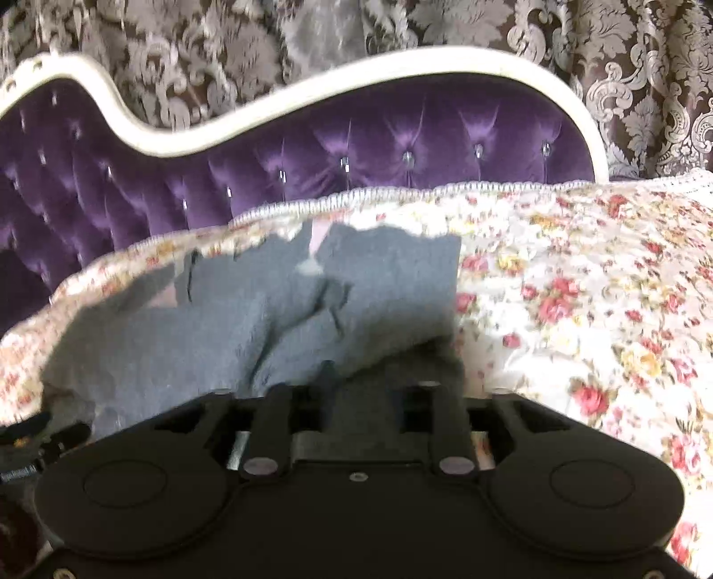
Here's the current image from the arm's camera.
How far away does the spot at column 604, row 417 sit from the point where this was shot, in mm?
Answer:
131 millimeters
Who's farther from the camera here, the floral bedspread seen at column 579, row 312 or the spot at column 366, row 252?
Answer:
the spot at column 366, row 252
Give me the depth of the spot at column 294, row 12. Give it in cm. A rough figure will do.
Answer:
32 centimeters
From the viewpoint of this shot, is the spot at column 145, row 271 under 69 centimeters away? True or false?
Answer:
true
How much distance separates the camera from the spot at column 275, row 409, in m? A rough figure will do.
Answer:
0.08 meters
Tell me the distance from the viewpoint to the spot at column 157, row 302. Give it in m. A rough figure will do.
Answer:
0.31 meters
